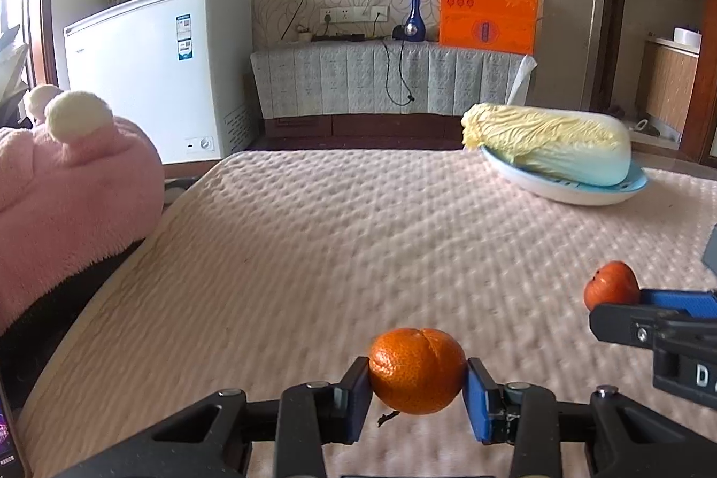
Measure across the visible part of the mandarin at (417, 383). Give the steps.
Real size: about 3.2 cm
Edge pixels: (417, 329), (417, 415)
Size in the image = 415 - 329 = 86 px
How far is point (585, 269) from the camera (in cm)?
30.6
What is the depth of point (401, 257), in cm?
30.8
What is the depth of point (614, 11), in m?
2.586
